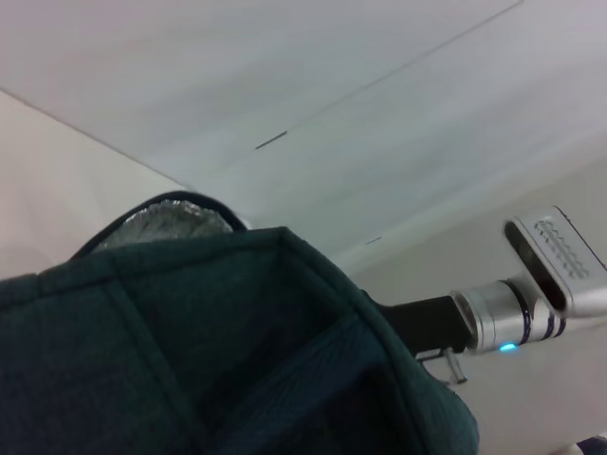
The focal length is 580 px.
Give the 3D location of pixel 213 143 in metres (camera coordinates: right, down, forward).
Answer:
(-0.093, -0.096, 0.644)

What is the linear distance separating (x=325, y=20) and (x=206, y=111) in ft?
0.492

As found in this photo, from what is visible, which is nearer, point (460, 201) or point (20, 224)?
point (20, 224)

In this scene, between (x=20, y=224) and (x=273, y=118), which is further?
(x=273, y=118)

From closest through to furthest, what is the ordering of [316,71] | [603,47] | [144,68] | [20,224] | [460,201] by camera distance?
[20,224] < [144,68] < [316,71] < [603,47] < [460,201]

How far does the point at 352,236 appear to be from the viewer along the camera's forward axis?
3.842 feet

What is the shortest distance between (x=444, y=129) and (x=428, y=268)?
2.070 feet

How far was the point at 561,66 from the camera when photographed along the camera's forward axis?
0.754 m

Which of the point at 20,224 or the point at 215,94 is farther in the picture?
the point at 215,94

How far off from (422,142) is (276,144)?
25.1cm

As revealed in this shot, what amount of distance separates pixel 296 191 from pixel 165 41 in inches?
16.29

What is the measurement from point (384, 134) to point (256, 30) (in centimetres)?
31.6

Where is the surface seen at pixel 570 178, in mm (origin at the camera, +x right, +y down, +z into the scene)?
(610, -114, 1302)

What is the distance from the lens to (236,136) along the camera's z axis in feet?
2.115

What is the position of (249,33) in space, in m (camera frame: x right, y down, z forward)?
(-0.040, -0.166, 0.490)

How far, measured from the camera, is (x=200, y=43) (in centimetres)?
48.0

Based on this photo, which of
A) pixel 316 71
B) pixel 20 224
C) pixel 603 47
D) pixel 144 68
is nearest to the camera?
pixel 20 224

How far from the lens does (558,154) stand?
3.705 ft

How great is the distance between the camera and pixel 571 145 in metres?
1.098

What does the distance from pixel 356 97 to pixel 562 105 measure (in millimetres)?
416

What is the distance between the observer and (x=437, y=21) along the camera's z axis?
1.849 ft

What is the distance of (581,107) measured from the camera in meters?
0.925

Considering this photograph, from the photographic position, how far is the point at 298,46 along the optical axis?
0.529 meters
